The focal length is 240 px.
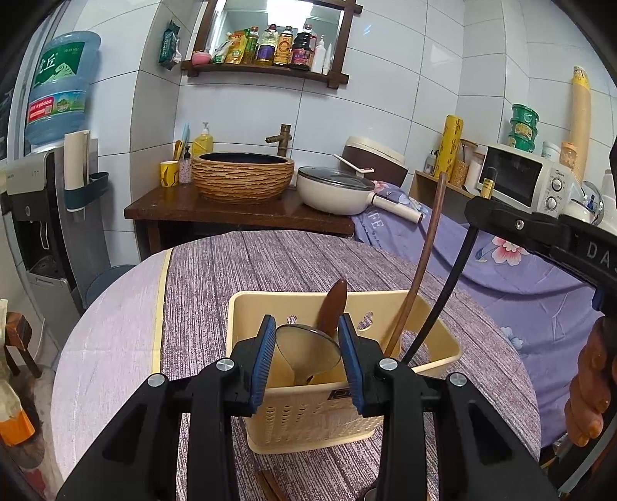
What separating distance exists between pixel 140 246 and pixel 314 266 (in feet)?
2.367

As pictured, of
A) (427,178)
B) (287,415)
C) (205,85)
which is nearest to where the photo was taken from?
(287,415)

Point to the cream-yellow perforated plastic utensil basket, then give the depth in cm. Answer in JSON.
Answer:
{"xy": [309, 416], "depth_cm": 12.0}

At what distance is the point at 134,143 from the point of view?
1.905 feet

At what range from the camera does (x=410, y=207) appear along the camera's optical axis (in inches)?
29.60

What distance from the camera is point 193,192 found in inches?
32.06

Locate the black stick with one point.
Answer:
(451, 285)

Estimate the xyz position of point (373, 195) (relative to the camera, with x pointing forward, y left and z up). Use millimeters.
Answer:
(759, -218, 213)

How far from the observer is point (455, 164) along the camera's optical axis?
978 millimetres

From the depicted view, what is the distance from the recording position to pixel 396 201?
752mm

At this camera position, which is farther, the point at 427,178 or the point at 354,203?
the point at 427,178

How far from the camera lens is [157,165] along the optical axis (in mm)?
808

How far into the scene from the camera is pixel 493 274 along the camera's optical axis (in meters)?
0.583

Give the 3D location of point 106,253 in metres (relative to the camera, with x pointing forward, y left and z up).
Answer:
(0.716, 0.837, 0.023)

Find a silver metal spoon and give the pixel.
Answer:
(309, 351)

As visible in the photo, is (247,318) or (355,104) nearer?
(247,318)

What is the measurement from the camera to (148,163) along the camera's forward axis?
722 mm

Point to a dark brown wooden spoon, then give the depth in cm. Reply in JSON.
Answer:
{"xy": [334, 308], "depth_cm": 14.9}

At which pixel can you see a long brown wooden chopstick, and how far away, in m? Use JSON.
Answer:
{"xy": [418, 270], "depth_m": 0.171}

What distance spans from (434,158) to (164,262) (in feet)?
4.280

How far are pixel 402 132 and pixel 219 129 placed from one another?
3.031 feet
